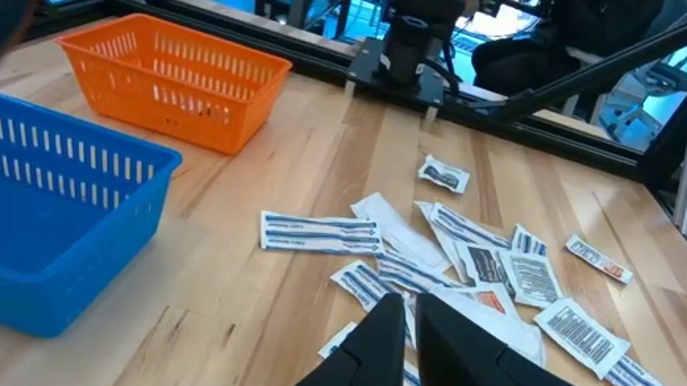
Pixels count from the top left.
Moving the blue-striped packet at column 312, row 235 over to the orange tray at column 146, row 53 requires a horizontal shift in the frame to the left.
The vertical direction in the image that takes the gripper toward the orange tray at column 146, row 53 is up.
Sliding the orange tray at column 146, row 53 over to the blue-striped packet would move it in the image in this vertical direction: down.
